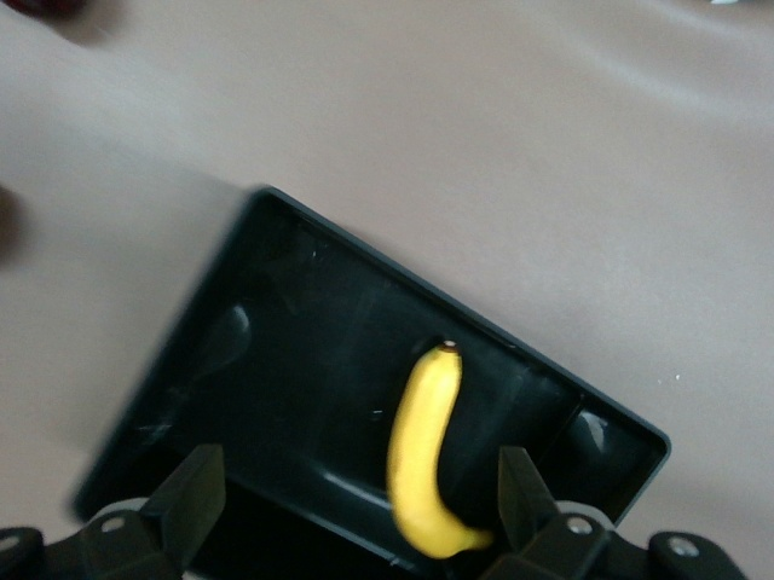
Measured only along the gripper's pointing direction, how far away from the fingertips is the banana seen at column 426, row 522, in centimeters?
approximately 19.5 cm
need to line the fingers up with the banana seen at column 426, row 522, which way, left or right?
right
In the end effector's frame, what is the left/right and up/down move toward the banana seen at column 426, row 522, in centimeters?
right: 3.8 cm and down: 13.6 cm
